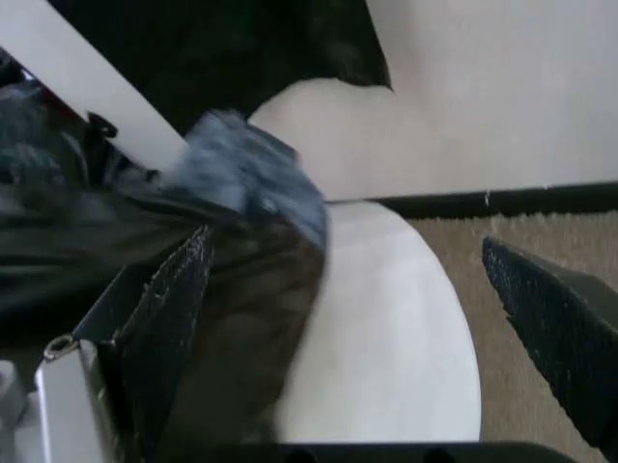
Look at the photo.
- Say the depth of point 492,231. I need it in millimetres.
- Approximately 537 mm.
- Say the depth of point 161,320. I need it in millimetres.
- Approximately 83 mm.
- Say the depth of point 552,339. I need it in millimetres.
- Approximately 87 mm.
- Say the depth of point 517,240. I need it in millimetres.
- Approximately 512 mm.
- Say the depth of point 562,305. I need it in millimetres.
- Approximately 83 mm.
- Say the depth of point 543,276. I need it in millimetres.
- Approximately 90 mm.
